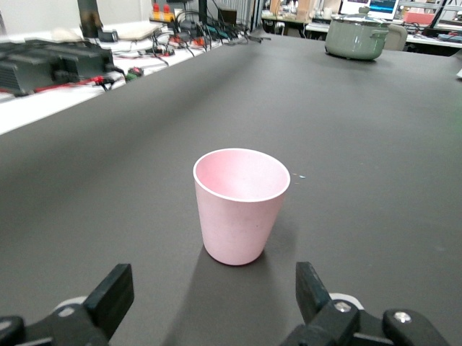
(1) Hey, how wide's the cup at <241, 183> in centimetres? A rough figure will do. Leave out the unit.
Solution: 6
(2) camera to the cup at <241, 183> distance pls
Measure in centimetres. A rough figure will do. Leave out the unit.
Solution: 26
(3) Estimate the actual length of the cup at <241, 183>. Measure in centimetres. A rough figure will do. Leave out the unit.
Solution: 10
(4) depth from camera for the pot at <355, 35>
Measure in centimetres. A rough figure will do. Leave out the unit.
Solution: 112
